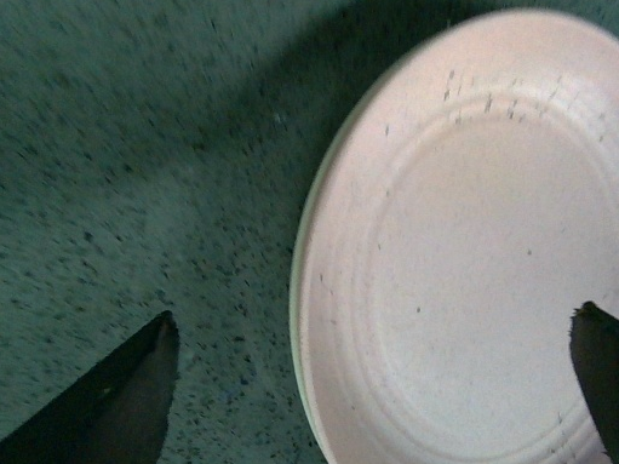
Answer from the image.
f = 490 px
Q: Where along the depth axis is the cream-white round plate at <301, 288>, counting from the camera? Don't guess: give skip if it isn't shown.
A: around 6in
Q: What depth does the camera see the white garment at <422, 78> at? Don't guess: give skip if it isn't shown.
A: skip
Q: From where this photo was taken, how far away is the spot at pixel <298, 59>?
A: around 7in
